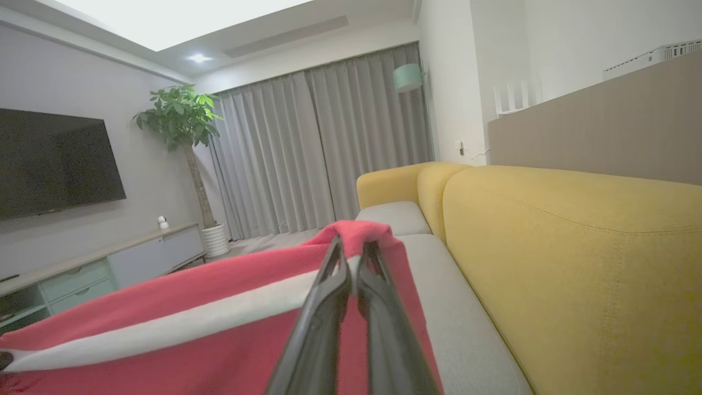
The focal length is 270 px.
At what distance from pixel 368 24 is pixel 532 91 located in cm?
256.5

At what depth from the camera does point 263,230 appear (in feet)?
13.582

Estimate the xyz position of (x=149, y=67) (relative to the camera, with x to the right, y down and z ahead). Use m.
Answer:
(-2.400, -1.808, 3.129)

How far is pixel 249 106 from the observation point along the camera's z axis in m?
3.721

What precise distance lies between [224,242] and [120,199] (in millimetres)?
1218

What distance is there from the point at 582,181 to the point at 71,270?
266.7 cm

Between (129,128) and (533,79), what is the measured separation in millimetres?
3594

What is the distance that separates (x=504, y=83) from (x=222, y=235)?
3.295m

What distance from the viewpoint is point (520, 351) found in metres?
0.583

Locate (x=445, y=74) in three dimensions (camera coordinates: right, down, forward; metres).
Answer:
(0.798, -1.218, 2.259)

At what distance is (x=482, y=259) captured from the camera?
829 mm

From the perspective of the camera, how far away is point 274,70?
3559 millimetres

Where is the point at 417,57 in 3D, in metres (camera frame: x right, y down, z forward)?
(0.833, -2.019, 3.349)

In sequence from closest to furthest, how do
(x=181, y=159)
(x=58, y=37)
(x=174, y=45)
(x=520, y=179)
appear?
(x=520, y=179)
(x=58, y=37)
(x=174, y=45)
(x=181, y=159)

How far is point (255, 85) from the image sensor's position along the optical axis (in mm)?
3652

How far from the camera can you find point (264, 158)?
3850 millimetres

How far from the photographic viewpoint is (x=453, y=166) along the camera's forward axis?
159.0 centimetres

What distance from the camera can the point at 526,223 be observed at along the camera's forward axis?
0.545 metres

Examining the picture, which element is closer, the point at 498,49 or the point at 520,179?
the point at 520,179

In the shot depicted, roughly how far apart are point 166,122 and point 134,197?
96.6cm

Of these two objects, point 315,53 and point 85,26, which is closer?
point 85,26

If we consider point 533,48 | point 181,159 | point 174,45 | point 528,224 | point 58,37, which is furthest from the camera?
point 181,159

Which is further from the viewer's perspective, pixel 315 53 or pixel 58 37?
pixel 315 53
